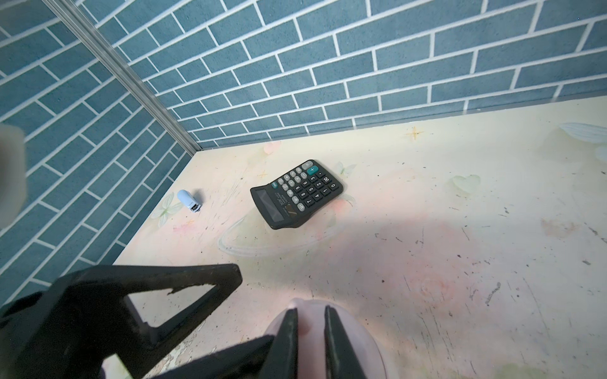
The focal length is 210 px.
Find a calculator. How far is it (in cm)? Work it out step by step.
Location: (287, 200)
Endpoints: (261, 214), (335, 177)
Span in pixels = √((335 - 261)² + (214 - 177)²) = 83 px
Real span ≈ 14.5 cm
Distance from the camera = focal length × real span / span in pixels = 210 × 14.5 / 83 = 36.7 cm
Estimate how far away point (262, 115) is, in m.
0.583
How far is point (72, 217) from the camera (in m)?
0.484
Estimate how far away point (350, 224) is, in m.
0.339
